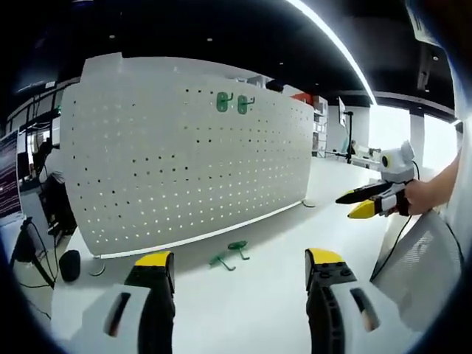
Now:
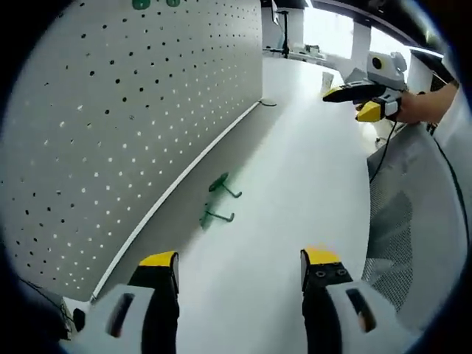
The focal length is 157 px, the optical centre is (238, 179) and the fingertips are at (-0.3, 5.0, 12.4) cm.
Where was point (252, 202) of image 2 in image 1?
[256, 265]
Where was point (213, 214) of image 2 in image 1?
[222, 261]
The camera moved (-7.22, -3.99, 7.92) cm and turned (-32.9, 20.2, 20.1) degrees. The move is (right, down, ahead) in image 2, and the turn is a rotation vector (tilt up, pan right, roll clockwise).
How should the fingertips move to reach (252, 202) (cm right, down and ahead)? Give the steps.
Match in image 1: (256, 265)
Lens distortion: too large to triangulate
Depth by eye ≈ 24.4 cm
Right of the camera = (x - centre x) × depth / focal length = (252 - 238) × 24.4 / 157 = 2.2 cm
Down from the camera = (y - centre y) × depth / focal length = (202 - 179) × 24.4 / 157 = 3.6 cm
Offset = (right, down, depth) - fingertips = (2.2, 3.6, 24.4) - (-0.3, 5.0, 12.4) = (2.5, -1.4, 12.0) cm
Is that point where the fingertips would close? no
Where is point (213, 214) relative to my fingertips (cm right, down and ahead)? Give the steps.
Match in image 1: (222, 261)
Lens distortion: too large to triangulate
Depth by eye ≈ 22.6 cm
Right of the camera = (x - centre x) × depth / focal length = (213 - 238) × 22.6 / 157 = -3.6 cm
Down from the camera = (y - centre y) × depth / focal length = (214 - 179) × 22.6 / 157 = 5.0 cm
Offset = (right, down, depth) - fingertips = (-3.6, 5.0, 22.6) - (-0.3, 5.0, 12.4) = (-3.3, 0.0, 10.2) cm
Is that point where the fingertips would close? no
